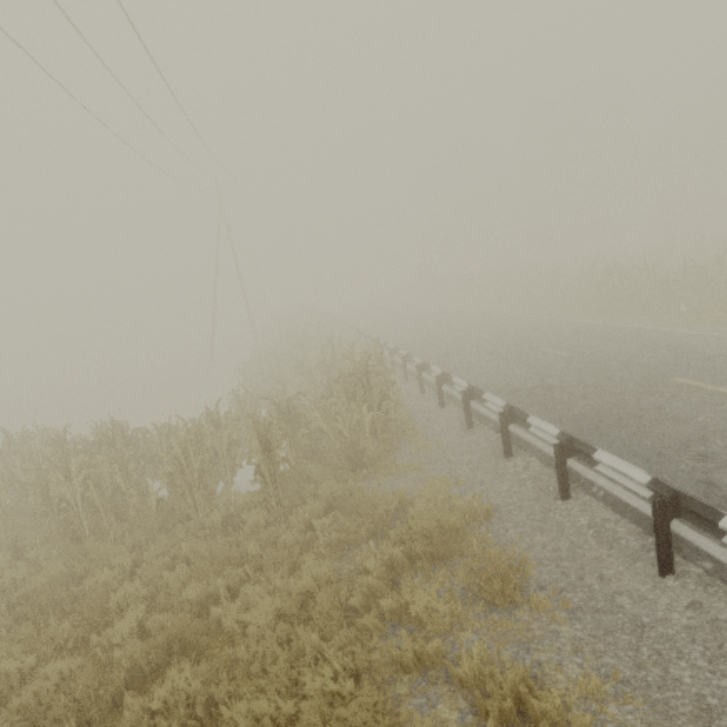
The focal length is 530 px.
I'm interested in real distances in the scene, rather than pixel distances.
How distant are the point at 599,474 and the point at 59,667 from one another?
7627 mm

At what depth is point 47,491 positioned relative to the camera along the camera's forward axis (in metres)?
9.38

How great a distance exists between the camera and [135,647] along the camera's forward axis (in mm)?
5589

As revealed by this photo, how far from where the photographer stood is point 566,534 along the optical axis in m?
7.11

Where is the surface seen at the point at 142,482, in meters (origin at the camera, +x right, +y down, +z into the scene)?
(-5.38, 2.91, 12.25)

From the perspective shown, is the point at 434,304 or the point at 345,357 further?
the point at 434,304

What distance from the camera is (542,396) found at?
1263 centimetres

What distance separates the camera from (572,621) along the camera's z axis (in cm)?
549

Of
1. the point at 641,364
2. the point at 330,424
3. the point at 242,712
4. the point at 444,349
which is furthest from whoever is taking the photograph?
the point at 444,349

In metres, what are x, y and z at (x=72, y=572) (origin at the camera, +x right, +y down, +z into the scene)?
(-4.63, 3.34, 7.82)

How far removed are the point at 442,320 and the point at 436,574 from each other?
80.4 ft

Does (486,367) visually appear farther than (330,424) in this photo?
Yes

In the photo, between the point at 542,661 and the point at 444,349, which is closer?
the point at 542,661

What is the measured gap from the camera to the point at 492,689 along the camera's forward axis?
432cm

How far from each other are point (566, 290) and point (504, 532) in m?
22.3

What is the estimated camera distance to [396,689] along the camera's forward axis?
4.96 m

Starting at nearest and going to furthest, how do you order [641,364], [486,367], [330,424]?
[330,424] < [641,364] < [486,367]

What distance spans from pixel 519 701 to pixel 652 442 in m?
5.75

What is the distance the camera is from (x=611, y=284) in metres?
24.9

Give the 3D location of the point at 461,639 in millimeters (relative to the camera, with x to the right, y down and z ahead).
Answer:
(963, 2810, 5431)
